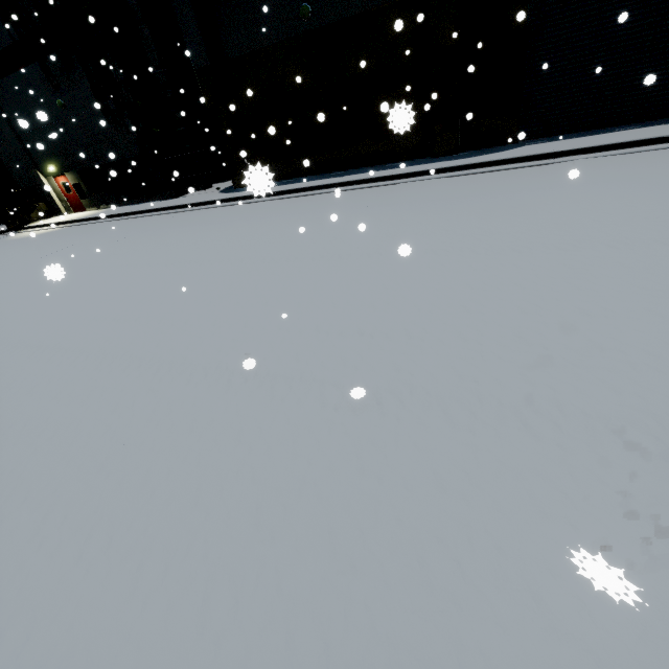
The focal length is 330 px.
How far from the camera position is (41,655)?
2.12 metres

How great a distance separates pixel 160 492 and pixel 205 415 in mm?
892

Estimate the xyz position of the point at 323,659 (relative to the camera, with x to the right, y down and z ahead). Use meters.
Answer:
(-0.06, 1.79, 1.84)

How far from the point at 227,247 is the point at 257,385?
21.2ft

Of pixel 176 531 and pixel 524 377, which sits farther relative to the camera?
pixel 524 377

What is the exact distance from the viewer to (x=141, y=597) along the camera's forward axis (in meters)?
2.29

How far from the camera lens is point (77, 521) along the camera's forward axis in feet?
9.50

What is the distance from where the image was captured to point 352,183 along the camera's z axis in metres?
12.8

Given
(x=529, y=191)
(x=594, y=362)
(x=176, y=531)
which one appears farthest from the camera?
(x=529, y=191)

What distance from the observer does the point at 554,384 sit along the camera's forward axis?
10.2 feet

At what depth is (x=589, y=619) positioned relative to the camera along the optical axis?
5.82 ft

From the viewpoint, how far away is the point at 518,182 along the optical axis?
354 inches

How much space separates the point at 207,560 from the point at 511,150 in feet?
45.9

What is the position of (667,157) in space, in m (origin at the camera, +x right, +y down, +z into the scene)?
(8.23, -4.38, 8.27)

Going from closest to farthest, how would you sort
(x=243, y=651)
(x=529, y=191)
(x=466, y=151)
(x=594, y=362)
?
(x=243, y=651), (x=594, y=362), (x=529, y=191), (x=466, y=151)

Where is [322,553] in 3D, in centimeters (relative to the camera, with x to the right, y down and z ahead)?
(-8, 151, 230)

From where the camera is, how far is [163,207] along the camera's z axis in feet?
55.5

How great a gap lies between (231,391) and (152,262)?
731cm

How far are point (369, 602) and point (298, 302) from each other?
4224mm

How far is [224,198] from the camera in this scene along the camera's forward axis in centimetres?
1527

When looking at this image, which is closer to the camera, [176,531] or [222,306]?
[176,531]

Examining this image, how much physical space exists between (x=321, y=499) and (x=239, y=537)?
660mm

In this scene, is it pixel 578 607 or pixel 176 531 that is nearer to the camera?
pixel 578 607
